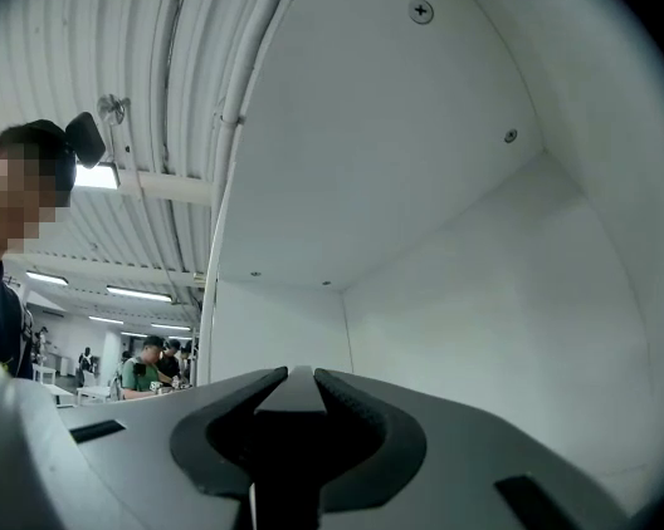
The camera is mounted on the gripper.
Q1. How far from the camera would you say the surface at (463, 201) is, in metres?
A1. 0.182 metres

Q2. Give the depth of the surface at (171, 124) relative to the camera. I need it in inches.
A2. 35.0 inches

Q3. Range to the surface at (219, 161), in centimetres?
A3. 94.7 centimetres

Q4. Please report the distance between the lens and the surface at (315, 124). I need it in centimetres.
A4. 10.8 centimetres

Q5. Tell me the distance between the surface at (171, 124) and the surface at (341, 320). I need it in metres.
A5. 1.667 metres

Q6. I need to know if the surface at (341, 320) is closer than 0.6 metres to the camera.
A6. Yes

